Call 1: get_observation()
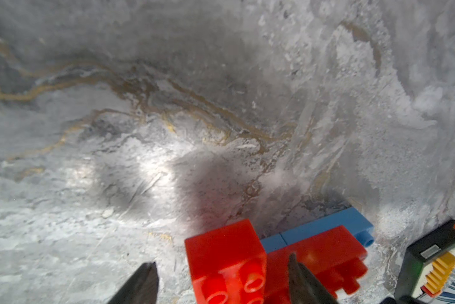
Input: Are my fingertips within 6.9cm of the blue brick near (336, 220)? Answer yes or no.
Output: No.
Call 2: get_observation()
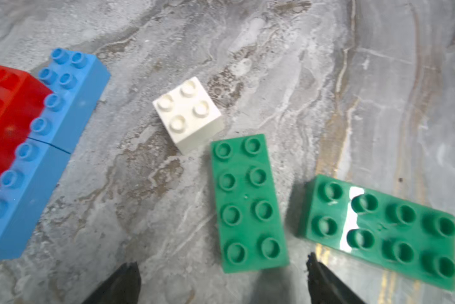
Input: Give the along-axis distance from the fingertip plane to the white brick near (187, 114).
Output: 6cm.
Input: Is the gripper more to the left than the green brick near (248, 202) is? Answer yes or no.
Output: Yes.
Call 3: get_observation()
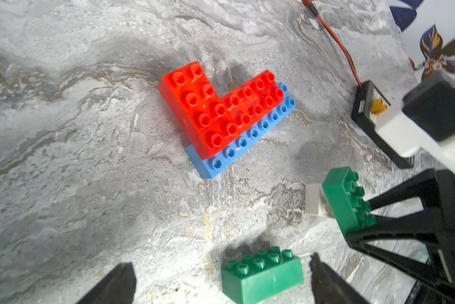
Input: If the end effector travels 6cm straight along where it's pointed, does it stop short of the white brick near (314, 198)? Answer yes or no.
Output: Yes.
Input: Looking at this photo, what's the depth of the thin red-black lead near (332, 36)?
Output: 32cm.
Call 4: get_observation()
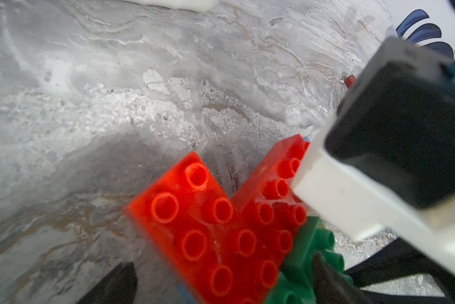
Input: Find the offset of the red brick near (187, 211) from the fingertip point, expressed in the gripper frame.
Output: Left: 1cm, then up: 3cm, then forward: 0cm.
